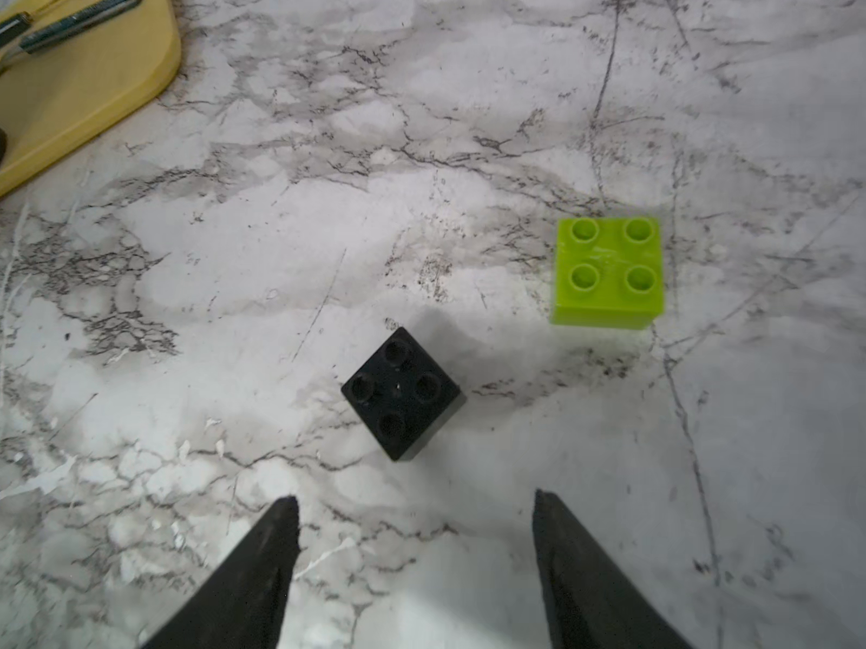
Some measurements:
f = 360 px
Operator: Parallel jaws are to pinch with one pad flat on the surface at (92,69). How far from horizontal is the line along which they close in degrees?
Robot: 88
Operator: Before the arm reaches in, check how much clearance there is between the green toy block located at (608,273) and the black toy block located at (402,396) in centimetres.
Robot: 4.0
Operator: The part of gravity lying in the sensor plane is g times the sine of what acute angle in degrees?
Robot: 21
